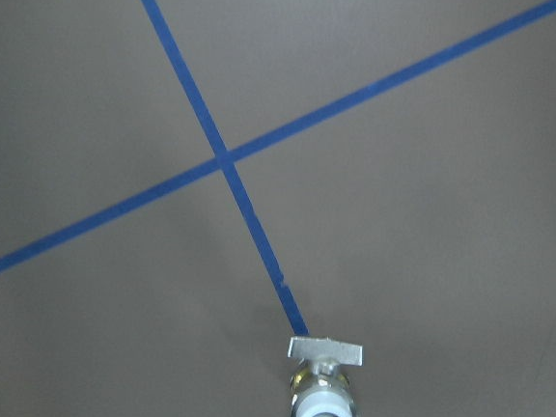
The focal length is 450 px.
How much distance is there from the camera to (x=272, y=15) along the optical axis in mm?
341

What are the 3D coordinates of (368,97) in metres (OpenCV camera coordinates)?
(0.069, -0.085, 0.336)

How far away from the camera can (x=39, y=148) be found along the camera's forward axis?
344mm

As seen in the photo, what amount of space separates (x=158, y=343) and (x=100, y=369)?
4.8 cm

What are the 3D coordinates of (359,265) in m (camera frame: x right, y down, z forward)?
(0.061, 0.043, 0.333)

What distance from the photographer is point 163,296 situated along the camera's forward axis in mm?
338

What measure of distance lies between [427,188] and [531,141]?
86 mm

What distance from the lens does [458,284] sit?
33.0cm

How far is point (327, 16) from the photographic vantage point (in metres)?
0.339

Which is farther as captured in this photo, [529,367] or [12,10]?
[12,10]

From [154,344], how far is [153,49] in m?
0.224

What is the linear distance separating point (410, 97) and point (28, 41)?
0.977ft

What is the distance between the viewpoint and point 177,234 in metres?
0.339

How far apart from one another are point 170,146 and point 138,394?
0.617 feet

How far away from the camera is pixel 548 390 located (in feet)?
1.068

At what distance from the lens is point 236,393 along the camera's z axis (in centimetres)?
33.4

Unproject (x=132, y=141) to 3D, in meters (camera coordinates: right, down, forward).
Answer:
(-0.111, -0.051, 0.342)

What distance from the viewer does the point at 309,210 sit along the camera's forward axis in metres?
0.336

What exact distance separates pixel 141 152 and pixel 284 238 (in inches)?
5.00
